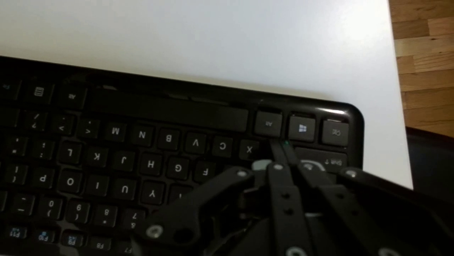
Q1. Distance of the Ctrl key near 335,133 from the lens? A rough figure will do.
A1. 18 cm.

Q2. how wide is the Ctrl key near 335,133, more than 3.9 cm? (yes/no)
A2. No.

